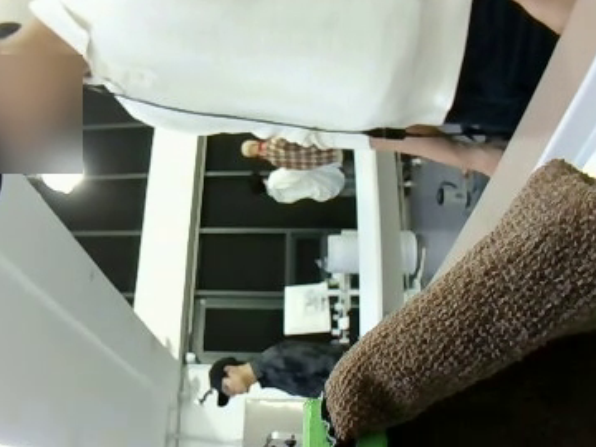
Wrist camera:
**Question:** what is distance of the brown cloth at (565, 358) to the camera
**Answer:** 0.14 m

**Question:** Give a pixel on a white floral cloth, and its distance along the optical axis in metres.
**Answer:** no white floral cloth visible

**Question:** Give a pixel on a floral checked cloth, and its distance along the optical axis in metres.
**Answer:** not in this picture

